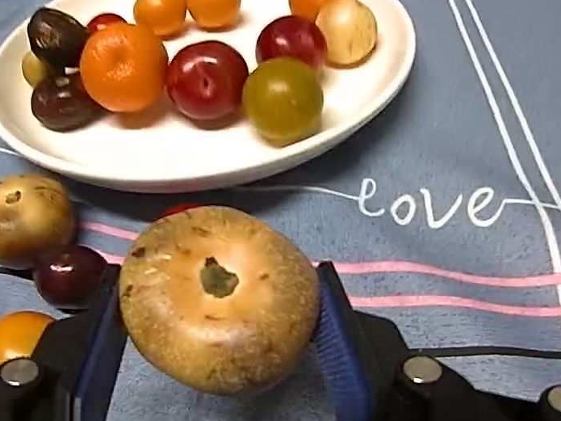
the large tan fruit located at (219,300) observed depth ... 100 millimeters.
the large tan fruit located at (219,300) width, estimated ... 44 millimeters.
